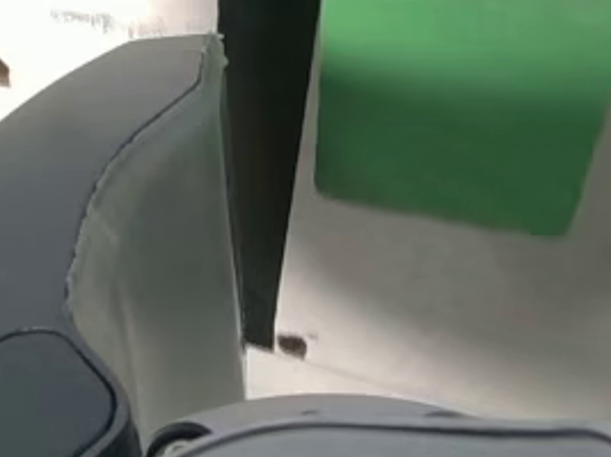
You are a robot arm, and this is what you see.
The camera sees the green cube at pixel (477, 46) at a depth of 11.7 cm.
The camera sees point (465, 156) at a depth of 12.8 cm.
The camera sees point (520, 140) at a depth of 12.4 cm.
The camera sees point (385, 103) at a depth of 12.6 cm.
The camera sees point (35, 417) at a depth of 6.8 cm.
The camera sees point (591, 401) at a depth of 22.7 cm.
